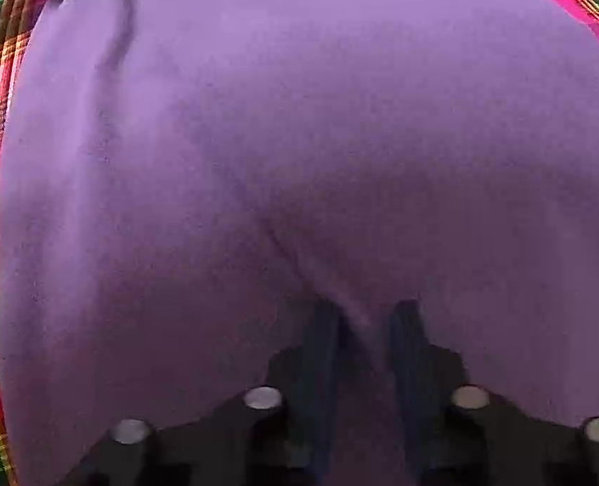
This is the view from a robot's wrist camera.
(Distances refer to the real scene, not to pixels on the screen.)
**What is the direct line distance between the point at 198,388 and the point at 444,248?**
~8.5 centimeters

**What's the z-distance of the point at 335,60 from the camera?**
~16.1 centimeters

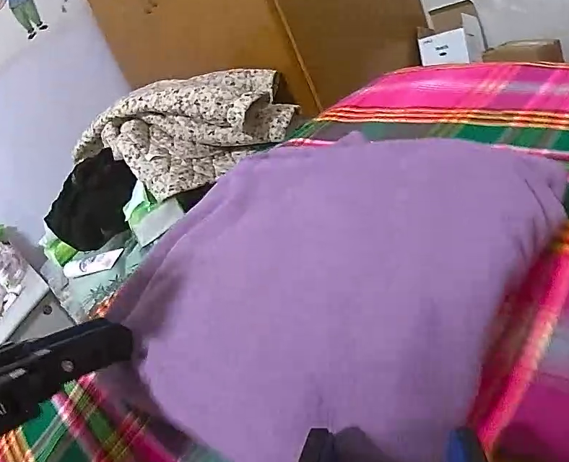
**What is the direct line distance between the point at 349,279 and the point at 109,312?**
~15.5 centimeters

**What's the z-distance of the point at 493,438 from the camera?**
~12.6 centimeters

